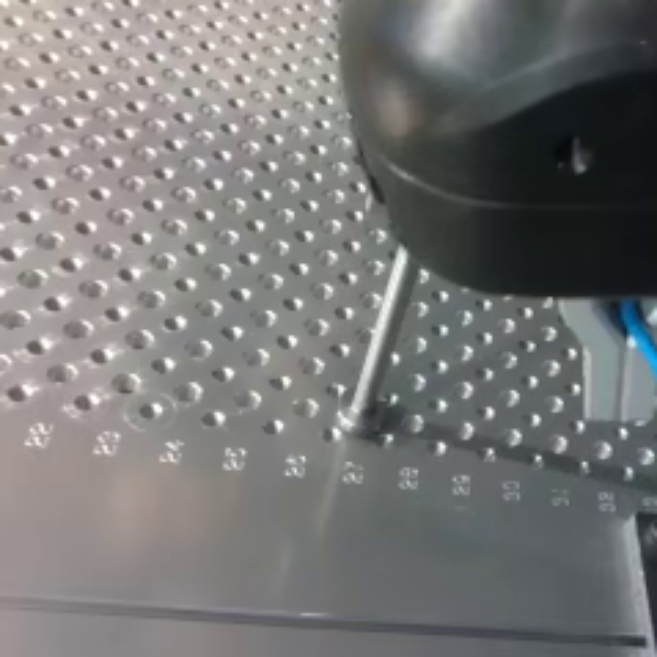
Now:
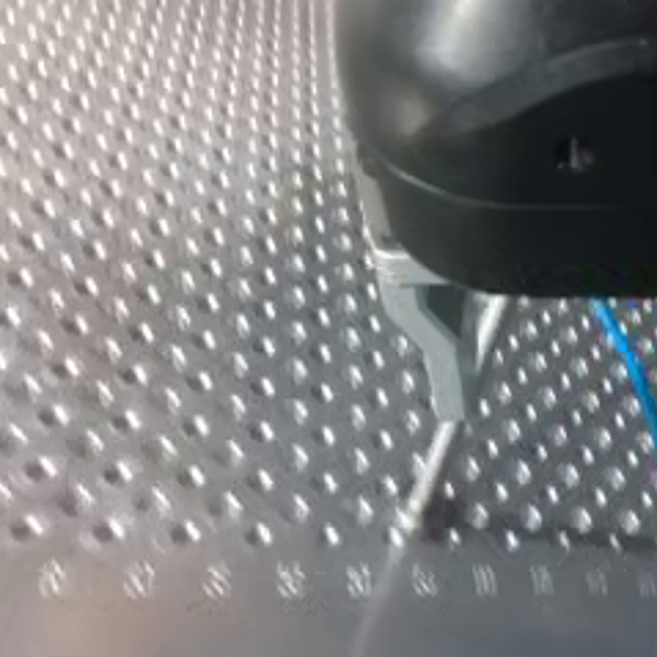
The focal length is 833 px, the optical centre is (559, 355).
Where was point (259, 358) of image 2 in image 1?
[243, 268]
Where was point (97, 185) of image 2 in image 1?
[123, 99]
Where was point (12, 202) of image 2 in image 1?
[46, 111]
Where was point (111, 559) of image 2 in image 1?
[85, 426]
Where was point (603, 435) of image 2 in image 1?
[552, 365]
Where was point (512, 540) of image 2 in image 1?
[442, 447]
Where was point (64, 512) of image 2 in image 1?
[52, 381]
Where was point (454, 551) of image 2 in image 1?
[386, 450]
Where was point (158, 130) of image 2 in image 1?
[186, 50]
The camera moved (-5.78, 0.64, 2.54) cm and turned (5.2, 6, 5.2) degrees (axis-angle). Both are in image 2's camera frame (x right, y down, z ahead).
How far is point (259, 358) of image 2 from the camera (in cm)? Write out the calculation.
Match in image 1: (243, 268)
Lens distortion: small
Corrected for the turn = (243, 268) rotated by (-5.2, -6, -5.2) degrees = (137, 376)
Disparity in x = 137 − 259 = -122 px
Pixels from centre = 137 − 559 = -422 px
Depth = (focal length × move right − pixels from centre × move ahead) / disparity = (833 × (-5.78) − (-422) × 2.54) / (-122) = (-4814.74 − (-1071.88)) / (-122) = -3742.86 / (-122) = 30.7 cm
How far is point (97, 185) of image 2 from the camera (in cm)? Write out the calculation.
Match in image 1: (123, 99)
Lens distortion: small
Corrected for the turn = (123, 99) rotated by (-5.2, -6, -5.2) degrees = (-3, 212)
Disparity in x = -3 − 97 = -100 px
Pixels from centre = -3 − 559 = -562 px
Depth = (focal length × move right − pixels from centre × move ahead) / disparity = (833 × (-5.78) − (-562) × 2.54) / (-100) = (-4814.74 − (-1427.48)) / (-100) = -3387.26 / (-100) = 33.9 cm
